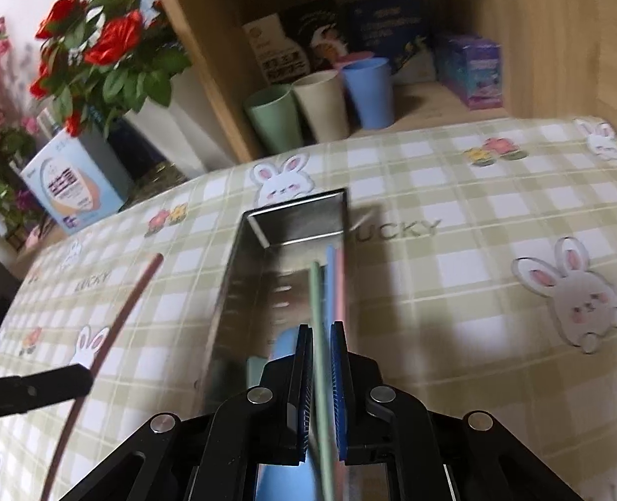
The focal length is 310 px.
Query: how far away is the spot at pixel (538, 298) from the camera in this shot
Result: About 0.169 m
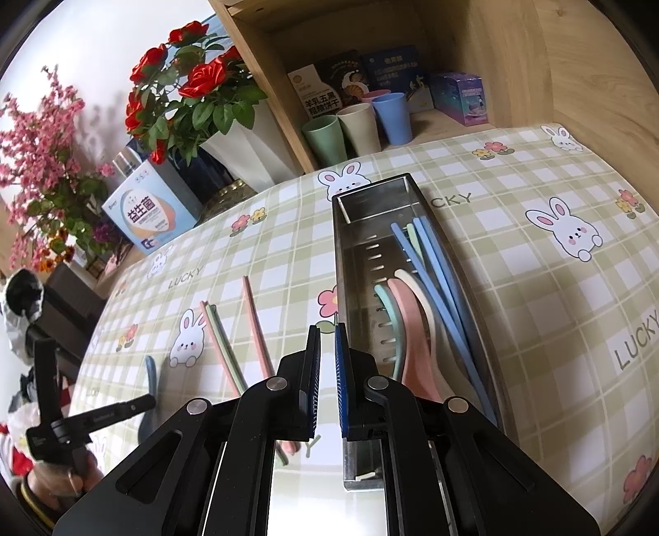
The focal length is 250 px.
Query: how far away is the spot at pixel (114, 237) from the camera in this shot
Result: About 0.818 m
